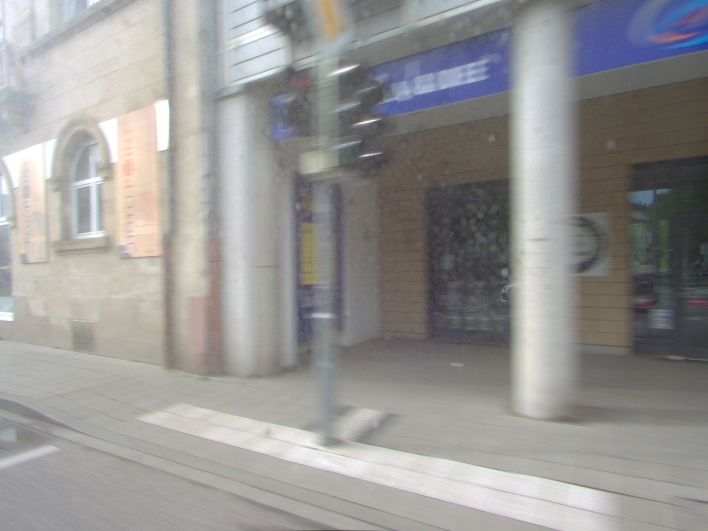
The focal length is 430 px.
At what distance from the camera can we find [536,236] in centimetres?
430

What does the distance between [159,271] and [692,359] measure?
27.3ft

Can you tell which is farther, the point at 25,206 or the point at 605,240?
the point at 25,206

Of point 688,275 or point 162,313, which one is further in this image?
point 688,275

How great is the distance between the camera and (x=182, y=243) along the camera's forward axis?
6.24 m

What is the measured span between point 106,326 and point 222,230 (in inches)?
116

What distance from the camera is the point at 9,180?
349 inches

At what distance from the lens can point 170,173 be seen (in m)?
6.14

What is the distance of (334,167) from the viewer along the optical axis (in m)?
3.32

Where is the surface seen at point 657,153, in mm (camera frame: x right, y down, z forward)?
(4660, -1649, 6957)

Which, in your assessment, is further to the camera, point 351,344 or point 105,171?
point 351,344

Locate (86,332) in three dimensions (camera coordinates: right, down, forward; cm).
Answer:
(-480, 115, 755)

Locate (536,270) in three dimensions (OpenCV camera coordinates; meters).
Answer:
(1.76, 0.04, 4.30)

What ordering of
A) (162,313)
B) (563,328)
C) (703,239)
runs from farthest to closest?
(703,239) → (162,313) → (563,328)

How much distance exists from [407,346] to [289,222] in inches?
129

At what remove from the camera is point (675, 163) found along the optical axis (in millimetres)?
7201

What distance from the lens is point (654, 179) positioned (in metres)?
8.35

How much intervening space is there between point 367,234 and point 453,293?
210 cm

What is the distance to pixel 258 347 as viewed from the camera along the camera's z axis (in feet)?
19.6

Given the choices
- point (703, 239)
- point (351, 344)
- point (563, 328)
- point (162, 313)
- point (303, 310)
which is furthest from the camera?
point (703, 239)

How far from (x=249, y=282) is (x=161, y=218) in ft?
5.83

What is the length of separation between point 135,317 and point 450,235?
8476 millimetres

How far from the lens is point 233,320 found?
19.7ft
